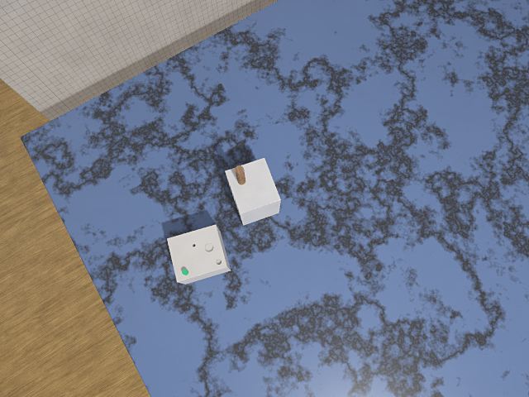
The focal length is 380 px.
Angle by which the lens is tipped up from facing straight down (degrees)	16°
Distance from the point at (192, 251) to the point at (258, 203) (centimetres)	11.4 centimeters
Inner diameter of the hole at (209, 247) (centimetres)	1.2 centimeters
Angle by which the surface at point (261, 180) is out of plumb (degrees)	90°
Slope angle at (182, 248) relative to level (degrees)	0°
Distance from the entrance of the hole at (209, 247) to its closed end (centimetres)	0.4 centimeters
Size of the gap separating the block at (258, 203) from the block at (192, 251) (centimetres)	3.7 centimeters
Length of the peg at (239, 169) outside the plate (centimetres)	4.6 centimeters
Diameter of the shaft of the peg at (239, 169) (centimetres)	1.2 centimeters
